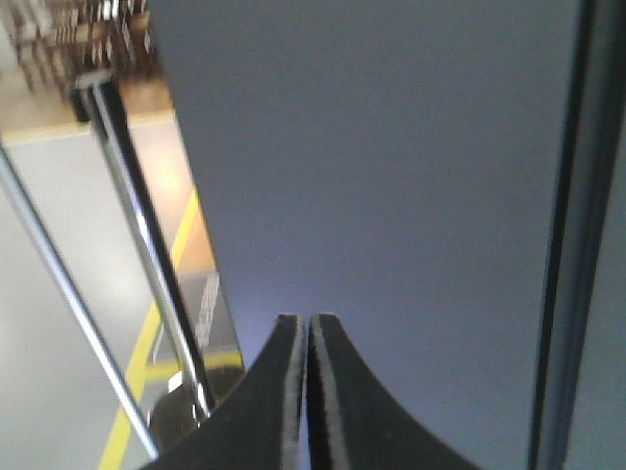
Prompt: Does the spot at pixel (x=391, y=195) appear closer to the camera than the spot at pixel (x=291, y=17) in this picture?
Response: nope

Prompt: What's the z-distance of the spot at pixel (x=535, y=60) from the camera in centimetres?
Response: 46.3 centimetres

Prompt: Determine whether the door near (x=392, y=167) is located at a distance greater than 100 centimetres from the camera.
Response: nope

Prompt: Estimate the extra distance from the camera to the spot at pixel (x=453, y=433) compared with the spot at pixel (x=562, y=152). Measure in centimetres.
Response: 19.7 centimetres

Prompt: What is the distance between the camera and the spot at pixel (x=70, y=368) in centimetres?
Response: 158.5 centimetres

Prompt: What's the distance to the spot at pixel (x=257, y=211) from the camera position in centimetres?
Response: 53.0 centimetres

